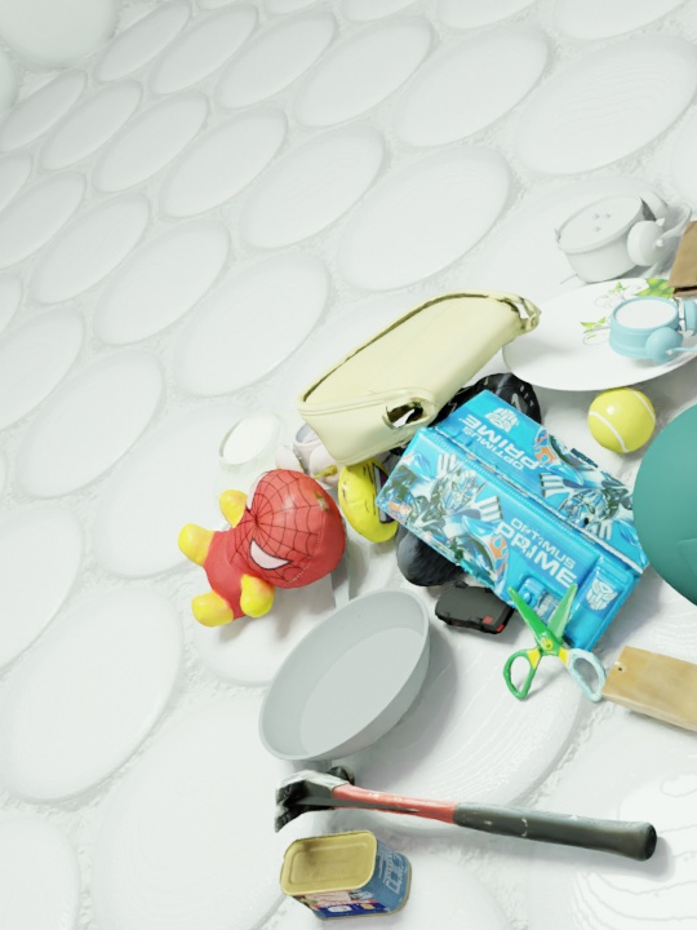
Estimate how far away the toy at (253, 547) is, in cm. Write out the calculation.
Endpoints: (192, 611), (343, 516)
True size ≈ 18.9 cm
Size in the image = √((343 - 192)² + (611 - 516)²) = 178 px
Focal length ≈ 1180 px
Distance from the camera = focal length · true size / size in the image = 1180 · 18.9 / 178 = 125.3 cm
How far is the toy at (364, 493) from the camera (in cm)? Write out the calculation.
Endpoints: (353, 464), (376, 543)
True size ≈ 8.8 cm
Size in the image = √((376 - 353)² + (543 - 464)²) = 82 px
Distance from the camera = focal length · true size / size in the image = 1180 · 8.8 / 82 = 126.6 cm
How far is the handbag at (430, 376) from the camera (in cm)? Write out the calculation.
Endpoints: (326, 452), (523, 297)
True size ≈ 25.7 cm
Size in the image = √((523 - 326)² + (452 - 297)²) = 251 px
Distance from the camera = focal length · true size / size in the image = 1180 · 25.7 / 251 = 120.8 cm
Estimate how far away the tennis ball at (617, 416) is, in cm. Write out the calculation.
Endpoints: (586, 421), (656, 421)
True size ≈ 6.9 cm
Size in the image = 656 - 586 = 70 px
Distance from the camera = focal length · true size / size in the image = 1180 · 6.9 / 70 = 116.3 cm
